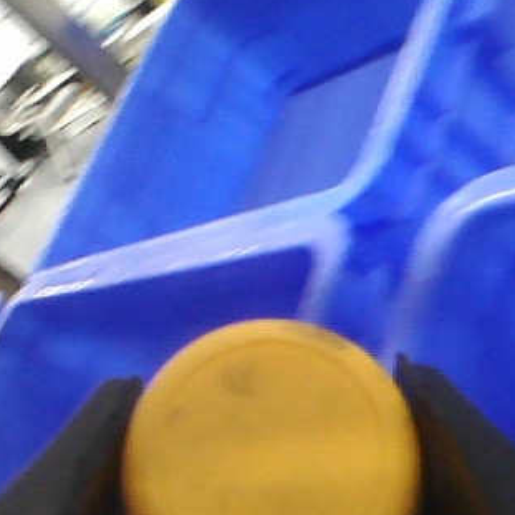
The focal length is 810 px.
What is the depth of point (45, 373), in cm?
67.6
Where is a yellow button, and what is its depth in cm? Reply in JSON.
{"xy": [270, 467], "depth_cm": 9.7}
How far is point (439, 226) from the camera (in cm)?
29.7
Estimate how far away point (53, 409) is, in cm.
67.5
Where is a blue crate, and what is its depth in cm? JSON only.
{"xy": [421, 33], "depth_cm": 38.9}
